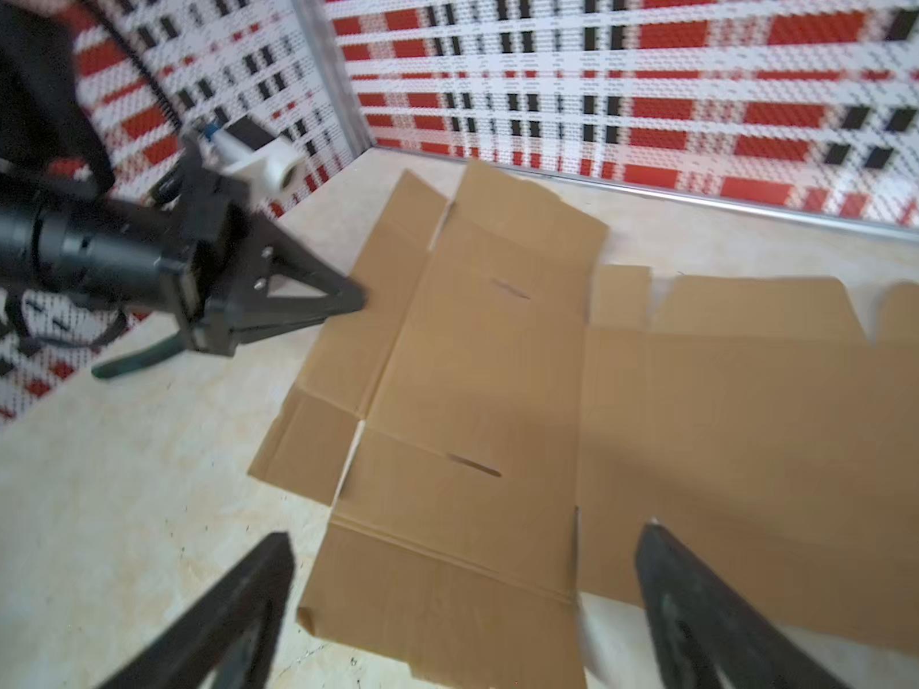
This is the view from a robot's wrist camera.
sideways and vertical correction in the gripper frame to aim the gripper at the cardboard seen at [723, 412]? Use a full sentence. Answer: To line the gripper up with the cardboard seen at [723, 412] in its own frame, it should move 0.194 m right and 0.085 m down.
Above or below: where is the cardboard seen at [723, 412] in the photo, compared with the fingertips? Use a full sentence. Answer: The cardboard seen at [723, 412] appears above the fingertips in the photo.
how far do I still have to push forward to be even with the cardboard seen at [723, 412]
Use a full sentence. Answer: To be level with the cardboard seen at [723, 412], the gripper must still advance 0.164 m.
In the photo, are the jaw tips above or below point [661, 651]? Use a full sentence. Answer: In the photo, the jaw tips are above point [661, 651].
